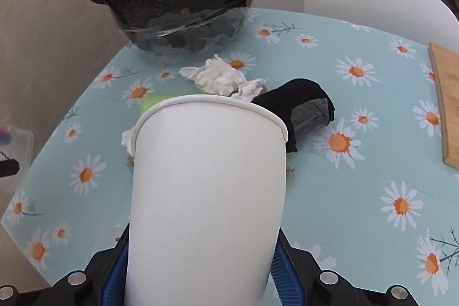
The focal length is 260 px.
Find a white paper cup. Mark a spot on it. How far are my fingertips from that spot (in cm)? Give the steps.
Where the fingertips would meet: pixel (201, 234), depth ≈ 12.9 cm
White paper cup: pixel (210, 156), depth ≈ 8.4 cm
Forward = object depth − fingertip depth = 8.4 − 12.9 = -4.5 cm
Right of the fingertips ≈ 0.3 cm
Down from the fingertips ≈ -3.9 cm
Total distance = √(forward² + right² + down²) = √((-4.5)² + 0.3² + (-3.9)²) = 6.0 cm
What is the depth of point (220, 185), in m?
0.08
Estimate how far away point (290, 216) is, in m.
0.24
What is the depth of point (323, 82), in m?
0.32
